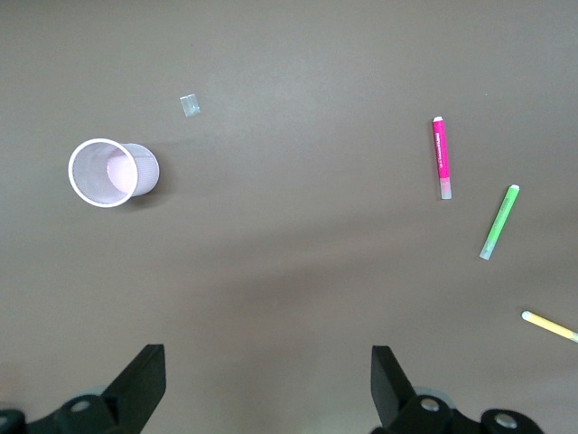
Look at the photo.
Operator: Estimate the camera's range to the surface at (339, 221).
[A] 29 centimeters
[B] 57 centimeters
Robot: [B] 57 centimeters
Operator: Less than 90 centimeters between the lens and the surface at (160, 259)?
[A] Yes
[B] No
Robot: [A] Yes
Operator: Distance from camera to the surface at (21, 185): does it exceed 20 centimeters?
[A] No
[B] Yes
Robot: [B] Yes
Operator: What depth does the camera see the surface at (307, 287) at?
[A] 30 centimeters
[B] 15 centimeters
[C] 59 centimeters
[D] 115 centimeters
Robot: [C] 59 centimeters
Operator: In this photo, does the surface at (341, 394) lie less than 80 centimeters from the point the shot was taken from?
[A] No
[B] Yes
Robot: [B] Yes
Operator: Q: distance between the surface at (160, 259) and the surface at (21, 185)?
[A] 2 centimeters
[B] 11 centimeters
[C] 5 centimeters
[D] 24 centimeters
Robot: [D] 24 centimeters
Operator: Along the viewing direction, how far away is the surface at (358, 279)?
[A] 87 centimeters
[B] 59 centimeters
Robot: [B] 59 centimeters
